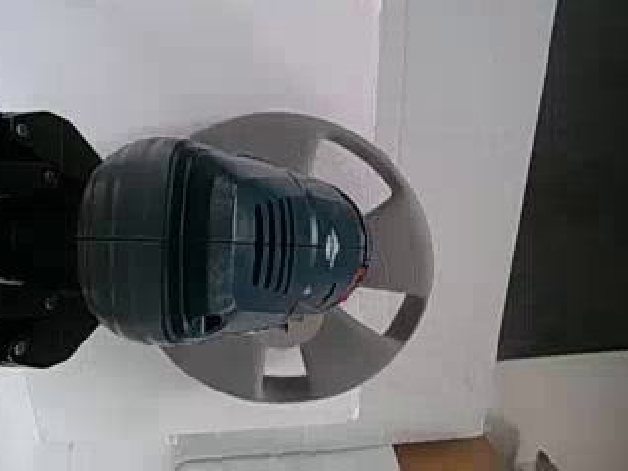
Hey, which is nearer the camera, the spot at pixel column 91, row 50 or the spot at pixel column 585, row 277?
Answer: Closer: the spot at pixel column 91, row 50
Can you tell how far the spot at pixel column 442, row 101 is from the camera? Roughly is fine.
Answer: Estimated at 102 cm.
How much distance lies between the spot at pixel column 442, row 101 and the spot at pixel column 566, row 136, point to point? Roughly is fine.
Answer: Around 39 cm.
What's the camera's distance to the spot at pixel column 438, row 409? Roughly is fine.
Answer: 132 cm from the camera.
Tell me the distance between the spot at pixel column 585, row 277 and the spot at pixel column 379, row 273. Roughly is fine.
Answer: ~121 cm
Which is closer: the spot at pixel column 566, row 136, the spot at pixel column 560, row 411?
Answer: the spot at pixel column 566, row 136
